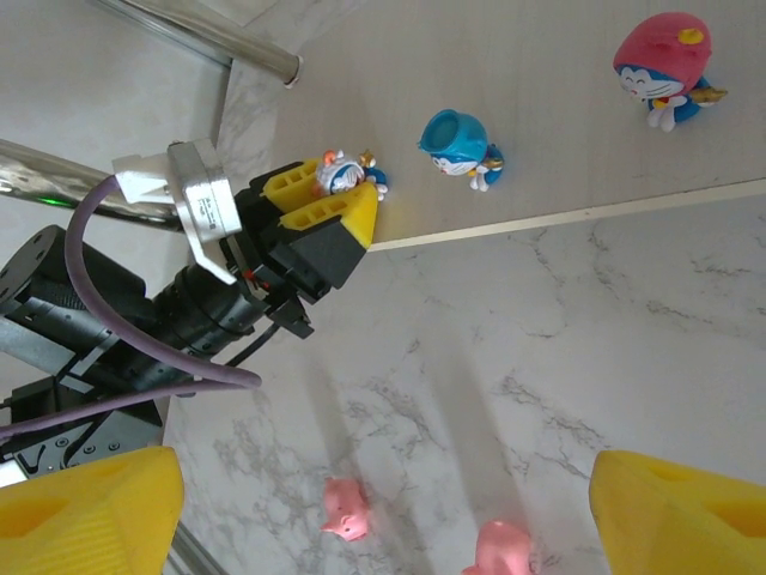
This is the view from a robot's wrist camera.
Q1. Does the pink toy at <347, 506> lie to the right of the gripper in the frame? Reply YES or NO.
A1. NO.

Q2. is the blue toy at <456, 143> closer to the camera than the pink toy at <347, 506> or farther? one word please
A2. Closer.

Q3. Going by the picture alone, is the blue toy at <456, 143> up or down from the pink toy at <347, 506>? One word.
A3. Up.

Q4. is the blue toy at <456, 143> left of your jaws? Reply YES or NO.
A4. NO.

